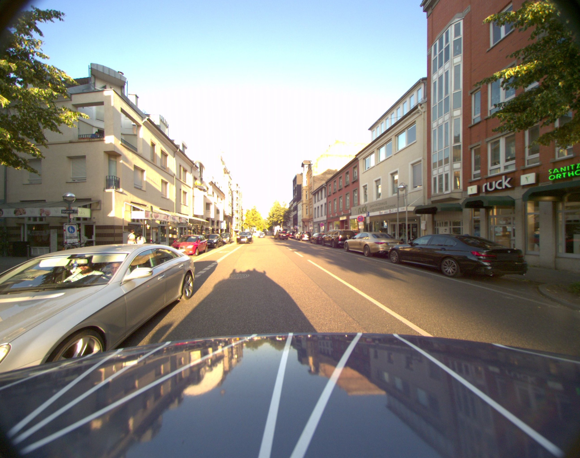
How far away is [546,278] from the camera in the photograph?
691 centimetres

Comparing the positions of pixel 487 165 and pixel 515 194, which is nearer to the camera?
pixel 515 194

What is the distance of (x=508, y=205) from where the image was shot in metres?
8.56

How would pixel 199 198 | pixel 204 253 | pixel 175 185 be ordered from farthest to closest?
pixel 199 198, pixel 175 185, pixel 204 253

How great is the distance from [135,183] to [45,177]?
4.79m

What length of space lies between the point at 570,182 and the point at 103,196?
873 inches

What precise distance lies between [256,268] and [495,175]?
1184cm

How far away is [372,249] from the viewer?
11.5 m

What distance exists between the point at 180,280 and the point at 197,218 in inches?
1032

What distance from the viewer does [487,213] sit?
975cm

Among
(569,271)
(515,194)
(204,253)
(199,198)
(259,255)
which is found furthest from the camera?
(199,198)

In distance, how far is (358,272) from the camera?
796 centimetres

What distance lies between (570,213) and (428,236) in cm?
610

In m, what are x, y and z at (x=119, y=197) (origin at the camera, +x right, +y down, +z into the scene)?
(-11.15, -2.18, 13.25)

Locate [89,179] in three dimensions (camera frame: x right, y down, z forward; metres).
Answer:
(-12.75, -3.24, 12.87)

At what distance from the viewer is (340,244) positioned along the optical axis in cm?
1913

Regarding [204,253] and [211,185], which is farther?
[211,185]

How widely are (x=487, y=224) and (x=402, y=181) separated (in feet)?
23.0

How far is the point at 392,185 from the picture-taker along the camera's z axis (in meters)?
17.3

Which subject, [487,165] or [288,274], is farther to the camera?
[487,165]

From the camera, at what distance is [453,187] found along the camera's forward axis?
1107cm

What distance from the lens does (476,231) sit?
35.4 feet

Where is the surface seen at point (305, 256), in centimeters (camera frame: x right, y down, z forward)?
(89, 157, 1260)
